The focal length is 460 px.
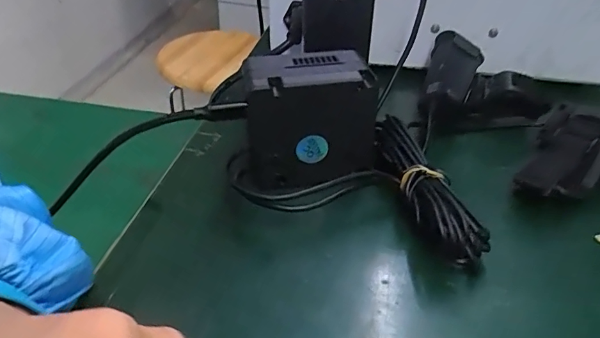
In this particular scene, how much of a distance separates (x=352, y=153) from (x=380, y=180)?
0.080 ft

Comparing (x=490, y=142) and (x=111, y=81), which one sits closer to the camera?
(x=490, y=142)

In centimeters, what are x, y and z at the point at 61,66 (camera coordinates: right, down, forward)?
(-93.7, -40.3, 179.6)

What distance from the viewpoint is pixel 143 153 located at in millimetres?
660

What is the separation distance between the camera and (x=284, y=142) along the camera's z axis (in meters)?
0.303

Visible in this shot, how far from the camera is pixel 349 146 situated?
281mm

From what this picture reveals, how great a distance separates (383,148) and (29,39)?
1.804 meters

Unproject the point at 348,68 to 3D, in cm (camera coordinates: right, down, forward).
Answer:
(2.9, -6.0, 27.5)

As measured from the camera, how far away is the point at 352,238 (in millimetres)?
253

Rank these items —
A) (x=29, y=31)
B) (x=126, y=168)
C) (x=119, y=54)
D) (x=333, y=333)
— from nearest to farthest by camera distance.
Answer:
(x=333, y=333)
(x=126, y=168)
(x=29, y=31)
(x=119, y=54)

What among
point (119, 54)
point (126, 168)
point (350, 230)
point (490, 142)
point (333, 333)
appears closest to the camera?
point (333, 333)

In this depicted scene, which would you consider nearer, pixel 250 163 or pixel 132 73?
pixel 250 163

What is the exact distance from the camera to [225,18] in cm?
152.6

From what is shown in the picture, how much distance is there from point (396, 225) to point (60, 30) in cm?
183.4

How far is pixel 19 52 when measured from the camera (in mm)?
1673

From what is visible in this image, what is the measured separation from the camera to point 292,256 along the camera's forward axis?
24.9 cm

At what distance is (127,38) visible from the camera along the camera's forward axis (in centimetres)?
192.6

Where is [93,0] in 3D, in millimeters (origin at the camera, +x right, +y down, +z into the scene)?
(-793, -643, 1754)

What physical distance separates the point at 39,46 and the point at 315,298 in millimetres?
1849

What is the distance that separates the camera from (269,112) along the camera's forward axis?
0.284m

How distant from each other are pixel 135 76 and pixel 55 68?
0.322 meters

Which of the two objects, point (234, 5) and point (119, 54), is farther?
point (119, 54)

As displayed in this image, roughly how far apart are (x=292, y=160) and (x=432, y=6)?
244 mm
